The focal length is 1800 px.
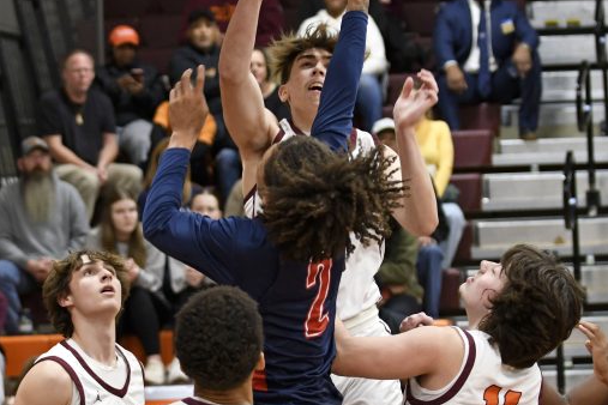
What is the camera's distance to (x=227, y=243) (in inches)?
198

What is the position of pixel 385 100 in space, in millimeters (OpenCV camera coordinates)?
(614, -773, 13610)

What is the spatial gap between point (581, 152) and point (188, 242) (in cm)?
902

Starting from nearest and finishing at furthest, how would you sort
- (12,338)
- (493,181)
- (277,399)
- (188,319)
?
(188,319)
(277,399)
(12,338)
(493,181)

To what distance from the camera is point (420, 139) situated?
12.1 meters

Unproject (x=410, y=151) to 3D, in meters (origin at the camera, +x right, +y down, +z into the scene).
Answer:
(0.34, -0.16, 5.80)

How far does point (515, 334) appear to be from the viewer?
5322mm

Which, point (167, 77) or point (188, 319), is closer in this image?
point (188, 319)

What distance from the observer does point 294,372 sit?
523 centimetres

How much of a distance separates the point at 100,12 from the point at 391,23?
2224mm

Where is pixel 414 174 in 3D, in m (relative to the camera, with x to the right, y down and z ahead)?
(0.35, -0.09, 5.80)

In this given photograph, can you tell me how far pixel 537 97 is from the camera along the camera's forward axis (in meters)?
13.7

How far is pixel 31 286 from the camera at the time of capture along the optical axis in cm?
1208

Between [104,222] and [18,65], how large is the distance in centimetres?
274

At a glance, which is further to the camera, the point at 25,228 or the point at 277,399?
the point at 25,228

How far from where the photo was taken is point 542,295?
530 cm

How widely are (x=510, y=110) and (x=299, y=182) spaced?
9305 mm

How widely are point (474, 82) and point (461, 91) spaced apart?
267 mm

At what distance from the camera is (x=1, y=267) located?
11.9 m

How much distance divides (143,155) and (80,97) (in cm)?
62

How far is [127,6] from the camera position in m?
16.0

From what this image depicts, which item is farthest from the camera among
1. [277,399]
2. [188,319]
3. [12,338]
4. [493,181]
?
[493,181]

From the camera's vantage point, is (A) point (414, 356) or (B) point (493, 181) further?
(B) point (493, 181)
